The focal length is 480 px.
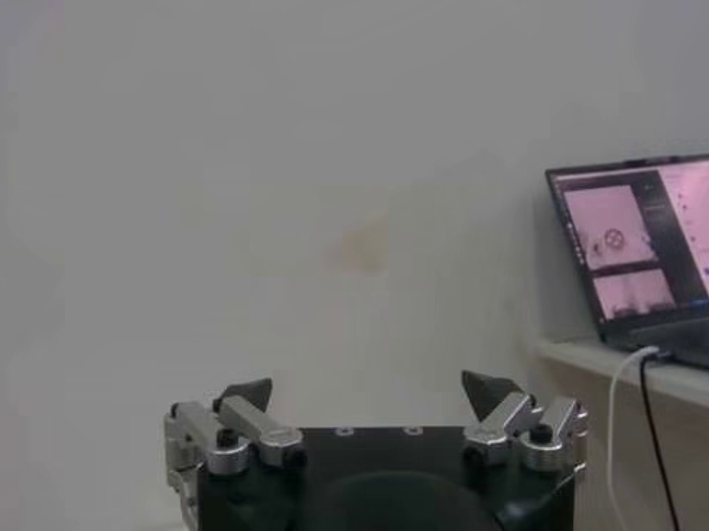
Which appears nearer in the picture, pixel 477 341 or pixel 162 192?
pixel 162 192

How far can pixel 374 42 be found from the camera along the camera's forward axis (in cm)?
66.5

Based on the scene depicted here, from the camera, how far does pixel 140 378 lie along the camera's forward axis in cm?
59.3

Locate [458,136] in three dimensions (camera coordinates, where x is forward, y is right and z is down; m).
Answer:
(0.687, 0.149, -0.185)

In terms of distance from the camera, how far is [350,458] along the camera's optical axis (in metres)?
0.149

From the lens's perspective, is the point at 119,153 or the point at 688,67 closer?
the point at 119,153

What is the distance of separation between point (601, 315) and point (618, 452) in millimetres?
250

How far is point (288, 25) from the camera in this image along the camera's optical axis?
64.1 centimetres

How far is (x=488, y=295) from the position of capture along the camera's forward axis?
690 mm

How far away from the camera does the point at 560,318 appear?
711mm

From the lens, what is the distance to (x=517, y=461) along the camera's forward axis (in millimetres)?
150

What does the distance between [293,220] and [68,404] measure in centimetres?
36.5

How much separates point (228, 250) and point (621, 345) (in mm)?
510

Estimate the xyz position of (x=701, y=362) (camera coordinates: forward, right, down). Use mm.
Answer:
(471, 343, 97)

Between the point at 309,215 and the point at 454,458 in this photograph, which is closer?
the point at 454,458

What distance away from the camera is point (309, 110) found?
645 millimetres

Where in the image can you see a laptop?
(682, 246)

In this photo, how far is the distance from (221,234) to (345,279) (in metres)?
0.174
